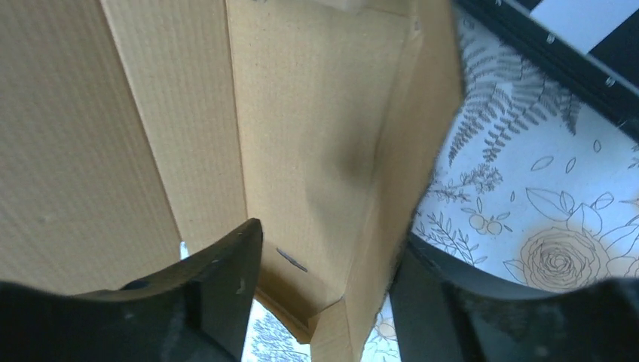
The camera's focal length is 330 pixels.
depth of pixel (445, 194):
8.4 inches
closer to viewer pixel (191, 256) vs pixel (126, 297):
pixel (126, 297)
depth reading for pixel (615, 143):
6.7 inches
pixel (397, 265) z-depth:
4.5 inches
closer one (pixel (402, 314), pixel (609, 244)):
pixel (402, 314)
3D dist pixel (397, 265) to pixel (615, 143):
5.8 inches
